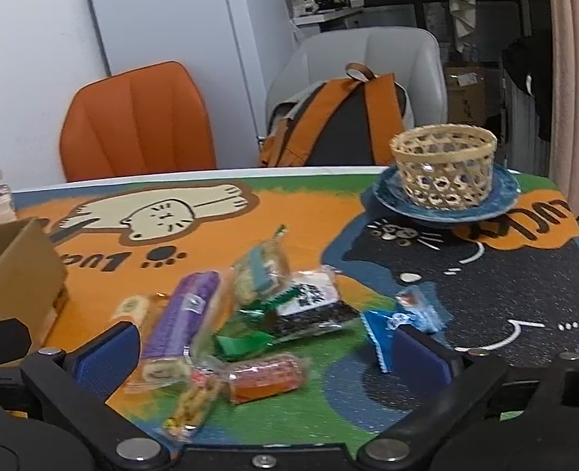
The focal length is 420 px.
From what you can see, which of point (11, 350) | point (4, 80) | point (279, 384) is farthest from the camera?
point (4, 80)

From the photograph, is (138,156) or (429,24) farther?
(429,24)

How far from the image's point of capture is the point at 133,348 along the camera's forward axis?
117 millimetres

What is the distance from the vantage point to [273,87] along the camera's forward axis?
3.372ft

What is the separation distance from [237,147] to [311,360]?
108.1cm

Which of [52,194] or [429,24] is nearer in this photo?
[52,194]

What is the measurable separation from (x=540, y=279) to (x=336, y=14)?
2.05m

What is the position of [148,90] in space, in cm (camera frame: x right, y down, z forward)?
(-41.8, -43.3, 117.1)

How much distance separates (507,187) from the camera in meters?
0.41

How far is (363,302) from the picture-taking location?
1.144 feet

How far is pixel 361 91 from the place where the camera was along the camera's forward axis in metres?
0.86

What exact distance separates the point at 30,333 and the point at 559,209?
0.56 metres

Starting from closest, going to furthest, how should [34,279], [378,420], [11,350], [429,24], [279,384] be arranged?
[11,350]
[378,420]
[279,384]
[34,279]
[429,24]

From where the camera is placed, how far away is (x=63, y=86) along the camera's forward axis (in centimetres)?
112.3

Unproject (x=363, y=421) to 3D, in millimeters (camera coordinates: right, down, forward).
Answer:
(48, 118, 249)

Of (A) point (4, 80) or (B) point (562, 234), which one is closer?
(B) point (562, 234)

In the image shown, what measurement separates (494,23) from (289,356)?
126.77 inches

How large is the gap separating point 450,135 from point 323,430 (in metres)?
0.36

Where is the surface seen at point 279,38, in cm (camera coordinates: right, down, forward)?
(-2.7, -67.3, 134.7)

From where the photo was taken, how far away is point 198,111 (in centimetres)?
113.8

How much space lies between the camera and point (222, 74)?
1192mm

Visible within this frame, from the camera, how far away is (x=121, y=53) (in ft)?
4.00

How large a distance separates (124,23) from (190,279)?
3.791 feet
